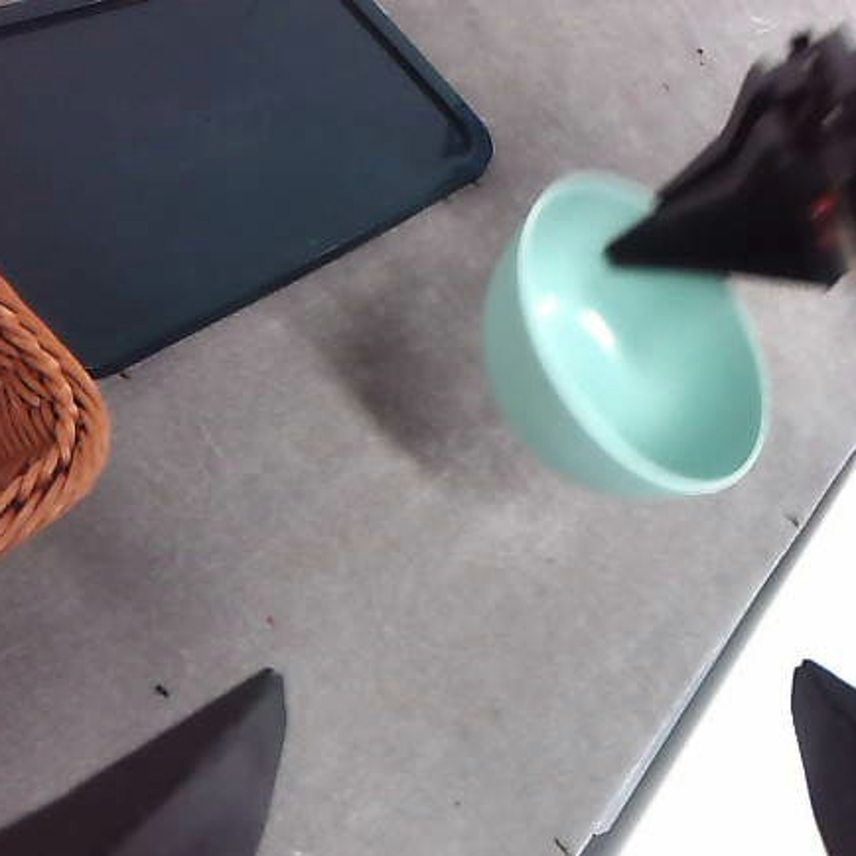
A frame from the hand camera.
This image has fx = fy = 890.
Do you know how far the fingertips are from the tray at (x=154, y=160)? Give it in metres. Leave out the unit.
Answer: 0.354
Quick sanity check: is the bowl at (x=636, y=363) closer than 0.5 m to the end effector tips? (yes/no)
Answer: yes
